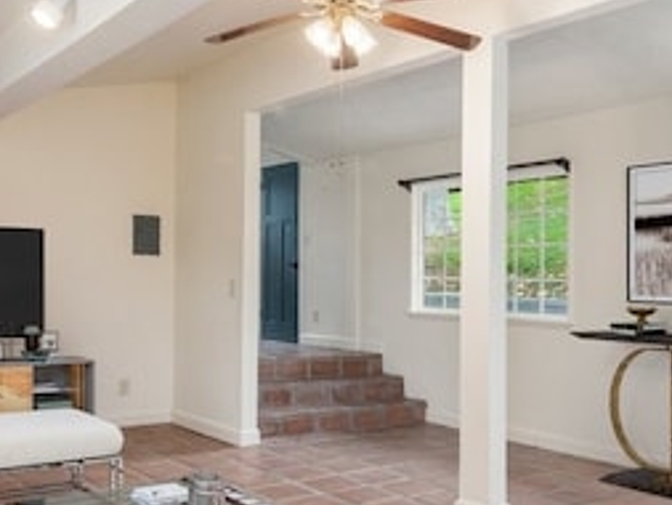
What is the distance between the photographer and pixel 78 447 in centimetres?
438

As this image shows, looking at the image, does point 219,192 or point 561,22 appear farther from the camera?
point 219,192

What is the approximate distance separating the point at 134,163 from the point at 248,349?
199cm

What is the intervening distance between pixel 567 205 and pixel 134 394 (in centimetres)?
369

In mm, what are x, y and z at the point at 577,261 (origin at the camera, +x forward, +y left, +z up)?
(5931, -1650, -69)

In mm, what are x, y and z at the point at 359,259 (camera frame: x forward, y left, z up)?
(8036, -230, -70)

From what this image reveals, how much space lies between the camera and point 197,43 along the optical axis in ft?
19.6

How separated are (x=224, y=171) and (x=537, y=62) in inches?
96.4

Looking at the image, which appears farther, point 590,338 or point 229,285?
point 229,285

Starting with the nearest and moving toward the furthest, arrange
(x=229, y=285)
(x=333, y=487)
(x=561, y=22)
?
(x=561, y=22) < (x=333, y=487) < (x=229, y=285)

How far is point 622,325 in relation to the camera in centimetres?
536

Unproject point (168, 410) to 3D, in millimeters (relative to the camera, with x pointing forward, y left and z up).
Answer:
(7268, 1358, -1303)

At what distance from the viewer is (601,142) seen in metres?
5.75

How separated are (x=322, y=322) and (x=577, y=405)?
340 centimetres

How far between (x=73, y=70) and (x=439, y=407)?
4066 mm

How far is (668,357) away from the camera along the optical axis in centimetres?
525

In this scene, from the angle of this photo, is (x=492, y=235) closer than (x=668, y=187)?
Yes

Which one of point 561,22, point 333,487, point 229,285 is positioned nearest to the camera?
point 561,22

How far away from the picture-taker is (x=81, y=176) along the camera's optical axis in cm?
701

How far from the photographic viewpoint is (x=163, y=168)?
7.35 meters

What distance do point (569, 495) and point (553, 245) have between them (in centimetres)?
211

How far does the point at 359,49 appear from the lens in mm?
3963

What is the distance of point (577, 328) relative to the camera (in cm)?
590
